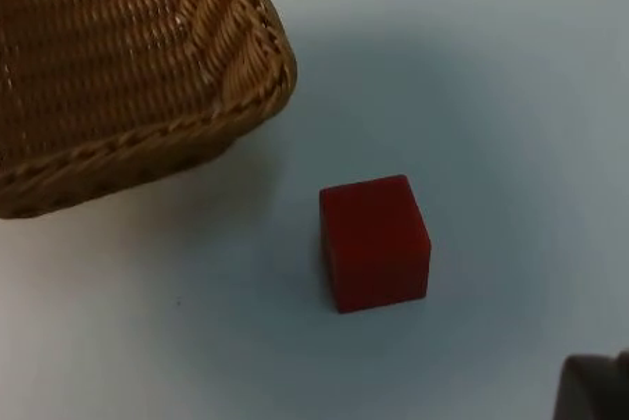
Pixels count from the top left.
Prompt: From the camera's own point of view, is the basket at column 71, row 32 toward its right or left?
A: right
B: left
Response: B: left

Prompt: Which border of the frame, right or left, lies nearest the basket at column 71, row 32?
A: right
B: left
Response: B: left

